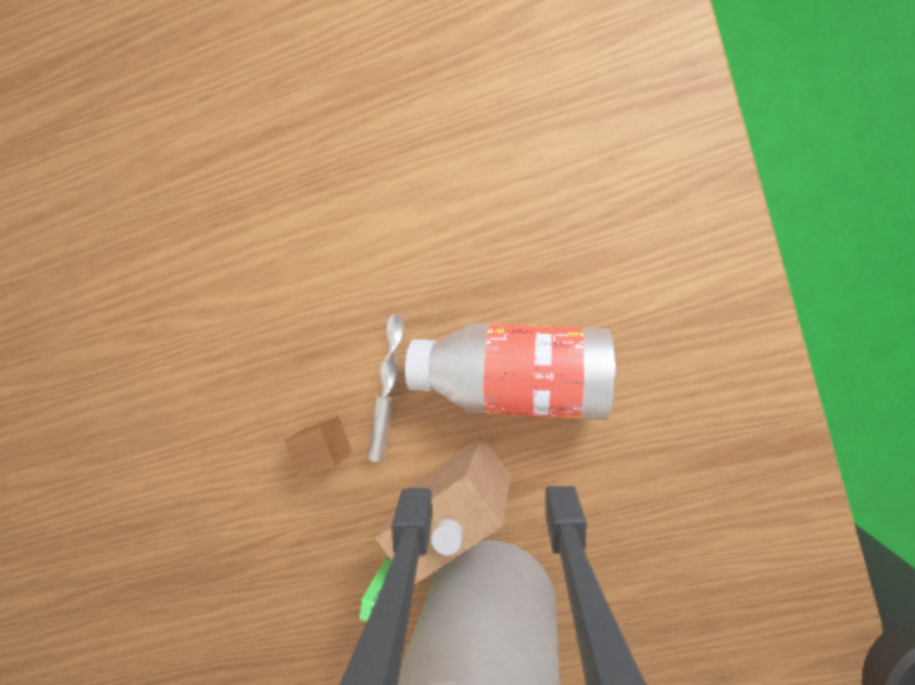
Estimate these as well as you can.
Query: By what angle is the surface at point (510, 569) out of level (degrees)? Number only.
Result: 90
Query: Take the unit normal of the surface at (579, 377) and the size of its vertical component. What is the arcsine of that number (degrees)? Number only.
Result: 85
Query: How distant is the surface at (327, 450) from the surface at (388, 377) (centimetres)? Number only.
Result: 5.8
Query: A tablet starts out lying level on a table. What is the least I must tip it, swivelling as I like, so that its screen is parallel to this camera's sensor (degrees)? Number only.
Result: 13
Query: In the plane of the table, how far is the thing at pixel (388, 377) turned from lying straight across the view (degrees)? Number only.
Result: 81
